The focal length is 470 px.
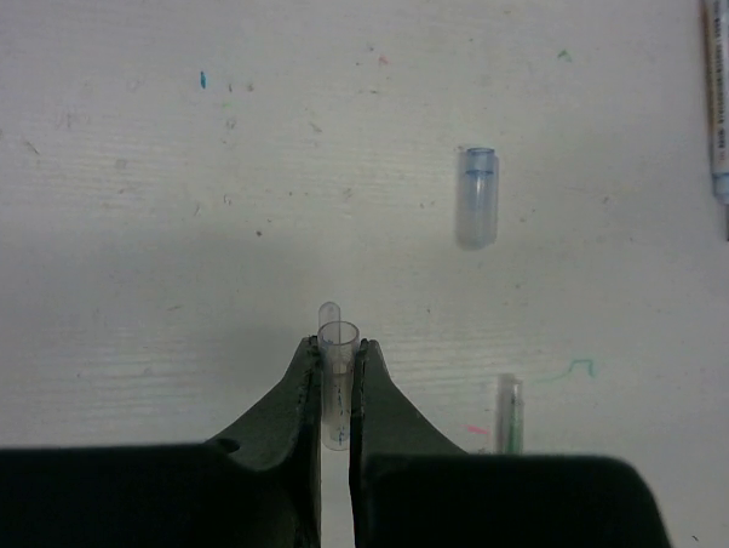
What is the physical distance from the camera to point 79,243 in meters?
0.18

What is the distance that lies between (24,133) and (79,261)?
5.0 centimetres

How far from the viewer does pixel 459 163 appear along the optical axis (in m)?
0.21

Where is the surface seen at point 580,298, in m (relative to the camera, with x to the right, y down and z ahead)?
(0.104, 0.012, 0.223)

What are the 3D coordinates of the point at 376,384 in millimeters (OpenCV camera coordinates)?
(3, 25, 108)

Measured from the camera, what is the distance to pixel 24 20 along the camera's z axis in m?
0.17

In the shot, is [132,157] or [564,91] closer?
[132,157]

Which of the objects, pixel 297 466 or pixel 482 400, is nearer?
pixel 297 466

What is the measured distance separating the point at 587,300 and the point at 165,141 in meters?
0.20

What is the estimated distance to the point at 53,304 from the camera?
0.608ft

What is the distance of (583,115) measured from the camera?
0.21 m

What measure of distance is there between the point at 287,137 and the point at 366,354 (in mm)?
103

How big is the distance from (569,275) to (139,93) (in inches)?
7.90

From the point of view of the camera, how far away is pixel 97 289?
0.19 metres

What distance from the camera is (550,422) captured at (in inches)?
8.92

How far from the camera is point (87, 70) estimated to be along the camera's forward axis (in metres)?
0.18

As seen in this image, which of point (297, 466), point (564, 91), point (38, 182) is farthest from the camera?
point (564, 91)

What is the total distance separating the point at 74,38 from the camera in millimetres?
178

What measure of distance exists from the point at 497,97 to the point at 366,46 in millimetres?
61

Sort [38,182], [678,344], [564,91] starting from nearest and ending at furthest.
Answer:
[38,182], [564,91], [678,344]

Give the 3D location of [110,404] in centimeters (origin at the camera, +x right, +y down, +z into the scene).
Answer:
(-10.2, 5.3, 19.2)

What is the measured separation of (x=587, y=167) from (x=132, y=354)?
216mm
